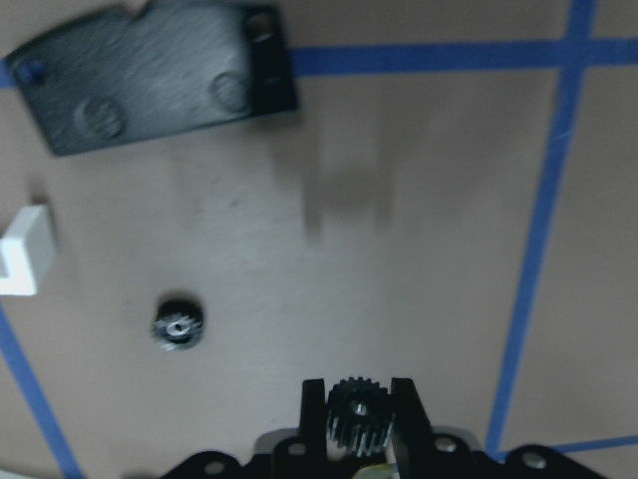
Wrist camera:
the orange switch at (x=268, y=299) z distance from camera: not in view
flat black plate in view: true
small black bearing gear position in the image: (x=358, y=411)
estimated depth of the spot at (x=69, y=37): 14 cm
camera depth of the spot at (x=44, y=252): 18 cm
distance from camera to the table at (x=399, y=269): 21 cm
